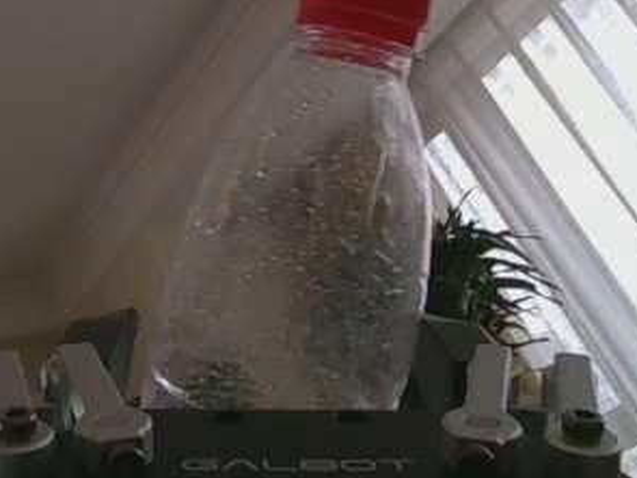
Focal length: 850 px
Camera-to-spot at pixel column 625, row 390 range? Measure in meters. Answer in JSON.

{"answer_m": 2.77}

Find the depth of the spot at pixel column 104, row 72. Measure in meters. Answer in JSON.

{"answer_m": 2.53}

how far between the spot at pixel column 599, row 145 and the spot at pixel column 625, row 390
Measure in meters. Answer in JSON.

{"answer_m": 0.76}

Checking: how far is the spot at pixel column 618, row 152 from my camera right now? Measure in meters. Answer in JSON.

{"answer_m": 2.67}

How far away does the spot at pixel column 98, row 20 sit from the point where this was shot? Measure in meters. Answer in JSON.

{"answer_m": 2.30}

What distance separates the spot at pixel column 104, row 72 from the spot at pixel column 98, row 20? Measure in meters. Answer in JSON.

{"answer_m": 0.26}

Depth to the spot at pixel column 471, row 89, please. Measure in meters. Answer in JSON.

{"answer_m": 3.01}

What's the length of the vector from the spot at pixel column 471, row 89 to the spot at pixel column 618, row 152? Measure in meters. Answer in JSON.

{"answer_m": 0.57}

